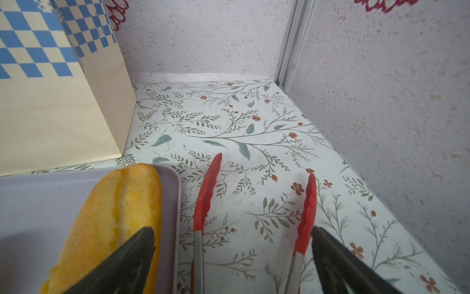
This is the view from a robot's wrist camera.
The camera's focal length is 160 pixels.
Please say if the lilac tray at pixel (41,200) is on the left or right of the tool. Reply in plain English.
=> To center on the lilac tray at pixel (41,200), the arm must translate left.
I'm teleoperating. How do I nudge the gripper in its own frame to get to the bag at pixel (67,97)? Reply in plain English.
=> The hand-frame displacement from the fingertips to the bag at pixel (67,97) is 17.0 cm to the left, 5.1 cm up and 11.2 cm forward.
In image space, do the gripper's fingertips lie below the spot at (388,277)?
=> No.
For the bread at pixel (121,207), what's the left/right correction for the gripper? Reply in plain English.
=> The lateral offset of the bread at pixel (121,207) from the gripper fingertips is 8.8 cm to the left.
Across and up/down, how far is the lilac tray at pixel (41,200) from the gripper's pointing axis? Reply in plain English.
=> Aligning the claw with the lilac tray at pixel (41,200) in the gripper frame takes 20.6 cm to the left and 4.4 cm down.
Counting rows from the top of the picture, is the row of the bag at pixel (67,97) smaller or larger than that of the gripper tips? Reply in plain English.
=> The row number is smaller for the bag at pixel (67,97).
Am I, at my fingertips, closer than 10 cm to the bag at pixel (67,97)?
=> No.
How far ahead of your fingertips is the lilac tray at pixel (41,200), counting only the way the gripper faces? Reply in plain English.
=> The forward offset of the lilac tray at pixel (41,200) from the gripper's fingertips along the gripper's pointing direction is 7.3 cm.
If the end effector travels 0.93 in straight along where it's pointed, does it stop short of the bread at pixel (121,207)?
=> Yes.
